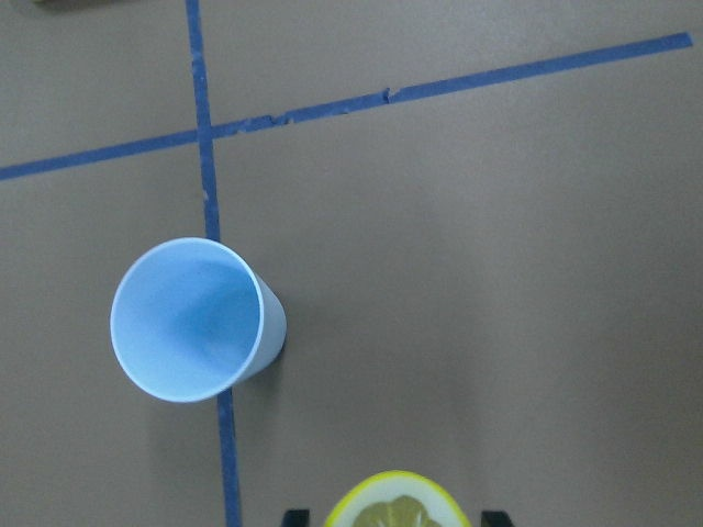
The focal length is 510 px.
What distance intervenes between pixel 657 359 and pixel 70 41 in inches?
17.88

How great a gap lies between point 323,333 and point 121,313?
117 millimetres

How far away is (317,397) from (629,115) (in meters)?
0.26

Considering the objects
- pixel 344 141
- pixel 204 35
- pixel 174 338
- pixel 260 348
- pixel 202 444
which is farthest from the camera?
pixel 204 35

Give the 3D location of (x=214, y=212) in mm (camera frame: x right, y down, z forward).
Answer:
(-92, -33, 340)

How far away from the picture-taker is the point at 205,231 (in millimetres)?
338

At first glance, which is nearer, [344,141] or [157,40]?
[344,141]

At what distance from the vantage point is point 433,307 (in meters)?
0.31

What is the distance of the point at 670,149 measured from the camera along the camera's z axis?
0.31 metres

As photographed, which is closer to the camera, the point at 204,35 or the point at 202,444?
the point at 202,444

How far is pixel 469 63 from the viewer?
0.33 metres

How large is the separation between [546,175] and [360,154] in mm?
117

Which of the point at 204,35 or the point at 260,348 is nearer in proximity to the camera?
the point at 260,348

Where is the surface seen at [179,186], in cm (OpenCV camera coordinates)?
(-11.8, -5.2, 34.7)

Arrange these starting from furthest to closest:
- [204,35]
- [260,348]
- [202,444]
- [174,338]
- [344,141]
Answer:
[204,35], [344,141], [202,444], [174,338], [260,348]

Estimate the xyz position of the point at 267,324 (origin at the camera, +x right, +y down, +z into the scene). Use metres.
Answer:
(-0.042, 0.031, 0.252)

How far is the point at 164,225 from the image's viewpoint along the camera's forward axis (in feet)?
1.12

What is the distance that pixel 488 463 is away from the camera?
288mm

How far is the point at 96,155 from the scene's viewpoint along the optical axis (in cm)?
36.0

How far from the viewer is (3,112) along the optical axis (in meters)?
0.38

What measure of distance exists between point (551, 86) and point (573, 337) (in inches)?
6.25

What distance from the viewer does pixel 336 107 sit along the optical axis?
34.2 centimetres

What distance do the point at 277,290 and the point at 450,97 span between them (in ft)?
0.55
